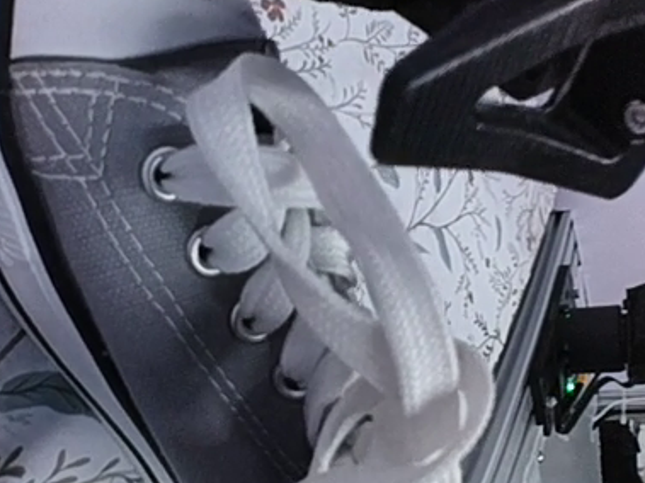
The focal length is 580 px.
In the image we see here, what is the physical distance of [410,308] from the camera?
0.281ft

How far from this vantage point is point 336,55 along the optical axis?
0.235 metres

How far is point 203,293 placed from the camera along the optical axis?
0.101 meters

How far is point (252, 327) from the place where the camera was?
0.350ft

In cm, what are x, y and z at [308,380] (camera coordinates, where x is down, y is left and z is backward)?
(2.6, 0.3, -10.9)

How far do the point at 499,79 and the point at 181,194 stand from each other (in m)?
0.054

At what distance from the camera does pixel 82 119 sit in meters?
0.089

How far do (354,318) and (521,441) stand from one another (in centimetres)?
36.4

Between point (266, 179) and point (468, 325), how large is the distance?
261mm

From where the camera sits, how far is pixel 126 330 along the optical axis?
9.7cm

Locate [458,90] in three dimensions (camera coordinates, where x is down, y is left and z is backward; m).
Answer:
(-0.019, -0.017, -0.071)

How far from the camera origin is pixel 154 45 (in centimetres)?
9.7

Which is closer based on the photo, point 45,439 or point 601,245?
point 45,439

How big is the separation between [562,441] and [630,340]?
0.459 feet

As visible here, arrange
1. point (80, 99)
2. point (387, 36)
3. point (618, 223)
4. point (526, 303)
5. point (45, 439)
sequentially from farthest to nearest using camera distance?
point (618, 223)
point (526, 303)
point (387, 36)
point (45, 439)
point (80, 99)

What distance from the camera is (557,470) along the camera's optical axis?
0.504 m

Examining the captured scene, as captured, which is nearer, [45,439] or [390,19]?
[45,439]

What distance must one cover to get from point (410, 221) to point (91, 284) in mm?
201

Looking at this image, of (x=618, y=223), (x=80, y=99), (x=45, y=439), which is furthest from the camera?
(x=618, y=223)

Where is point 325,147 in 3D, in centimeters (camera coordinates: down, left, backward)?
(-1.5, -0.1, -9.0)

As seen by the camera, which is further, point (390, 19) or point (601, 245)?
point (601, 245)

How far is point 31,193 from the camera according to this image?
89 millimetres
